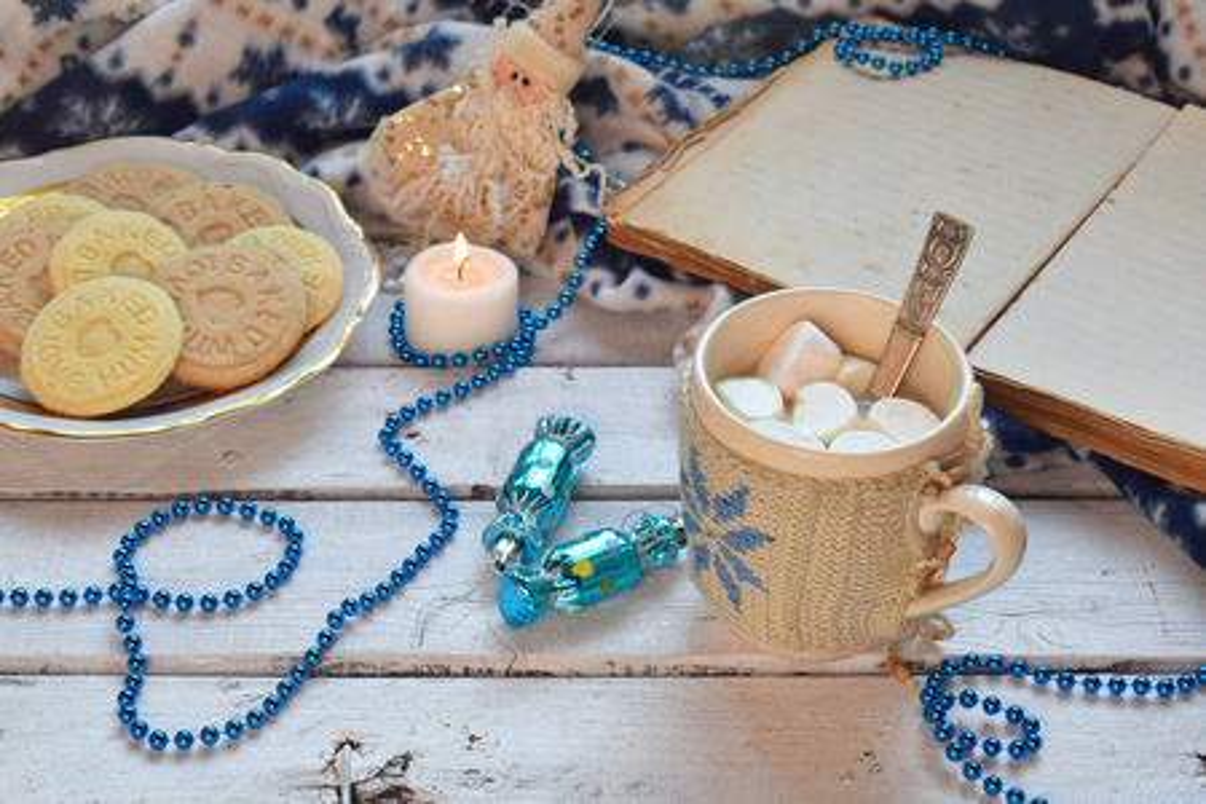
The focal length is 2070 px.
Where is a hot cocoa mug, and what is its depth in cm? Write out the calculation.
Pixel: (834, 507)
Edge pixels: (754, 298), (893, 641)
Apparent span = sqrt((893 - 754)^2 + (641 - 298)^2) = 370 px
True span: about 10.7 cm
Distance = focal length * true span / apparent span = 2070 * 10.7 / 370 = 59.9 cm
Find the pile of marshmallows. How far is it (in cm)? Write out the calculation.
Pixel: (821, 397)
Edge pixels: (719, 381), (931, 430)
Apparent span = sqrt((931 - 719)^2 + (430 - 381)^2) = 218 px
True span: about 6.4 cm
Distance = focal length * true span / apparent span = 2070 * 6.4 / 218 = 60.8 cm
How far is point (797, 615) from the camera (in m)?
0.617
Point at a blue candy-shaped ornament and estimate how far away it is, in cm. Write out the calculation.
Pixel: (588, 569)
Edge pixels: (499, 607), (682, 529)
Apparent span = sqrt((682 - 499)^2 + (607 - 529)^2) = 199 px
True span: about 6.2 cm
Distance = focal length * true span / apparent span = 2070 * 6.2 / 199 = 64.5 cm
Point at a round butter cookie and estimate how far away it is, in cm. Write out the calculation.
Pixel: (100, 347)
Edge pixels: (25, 384), (175, 309)
Apparent span = sqrt((175 - 25)^2 + (384 - 309)^2) = 168 px
True span: about 5.6 cm
Distance = focal length * true span / apparent span = 2070 * 5.6 / 168 = 69.0 cm
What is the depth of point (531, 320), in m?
0.771
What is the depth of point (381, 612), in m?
0.657
